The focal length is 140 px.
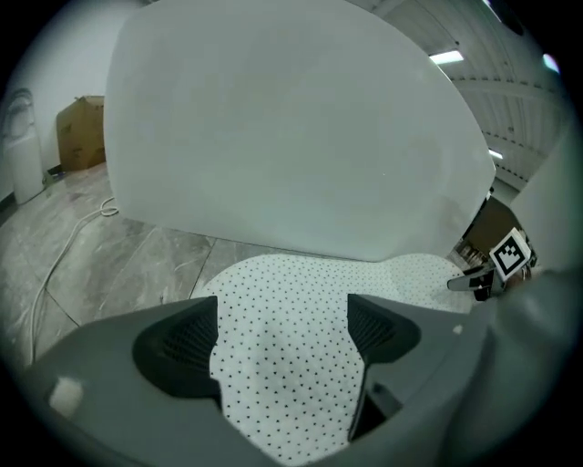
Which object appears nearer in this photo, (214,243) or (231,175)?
(231,175)

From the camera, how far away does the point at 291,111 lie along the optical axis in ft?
0.629

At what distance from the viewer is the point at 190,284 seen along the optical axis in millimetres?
253

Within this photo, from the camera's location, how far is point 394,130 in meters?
0.197

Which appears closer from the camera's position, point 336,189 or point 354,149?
point 354,149

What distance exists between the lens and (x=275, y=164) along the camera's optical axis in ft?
0.807

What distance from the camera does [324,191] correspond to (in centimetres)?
27.7

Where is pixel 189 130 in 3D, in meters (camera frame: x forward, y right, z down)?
(0.194, -0.190, -0.193)

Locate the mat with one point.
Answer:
(292, 384)

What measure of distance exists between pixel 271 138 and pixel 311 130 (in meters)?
0.073

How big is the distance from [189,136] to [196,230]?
229 millimetres

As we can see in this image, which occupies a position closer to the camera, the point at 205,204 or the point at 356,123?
the point at 356,123

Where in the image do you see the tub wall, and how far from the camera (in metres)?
[292, 137], 0.219 metres

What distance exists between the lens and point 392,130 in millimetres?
197

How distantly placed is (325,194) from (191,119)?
1.010 feet

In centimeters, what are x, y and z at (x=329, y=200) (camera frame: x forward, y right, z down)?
(28.6, 8.8, -6.7)

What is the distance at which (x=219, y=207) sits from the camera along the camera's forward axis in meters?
0.291

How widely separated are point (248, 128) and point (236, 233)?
0.237 meters

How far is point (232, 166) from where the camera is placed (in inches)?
9.59
